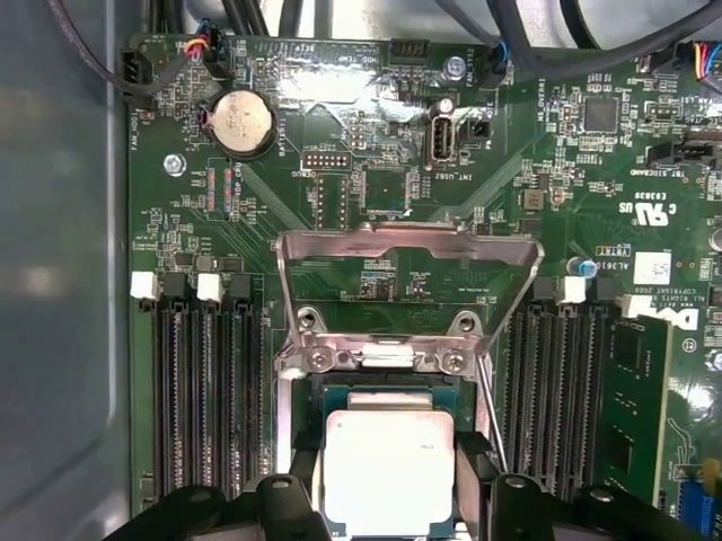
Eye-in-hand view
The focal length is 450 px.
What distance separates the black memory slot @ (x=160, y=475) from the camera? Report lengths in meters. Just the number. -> 0.160
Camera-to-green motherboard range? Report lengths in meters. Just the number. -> 0.155
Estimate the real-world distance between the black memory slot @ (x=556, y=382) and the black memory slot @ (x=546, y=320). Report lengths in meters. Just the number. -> 0.023
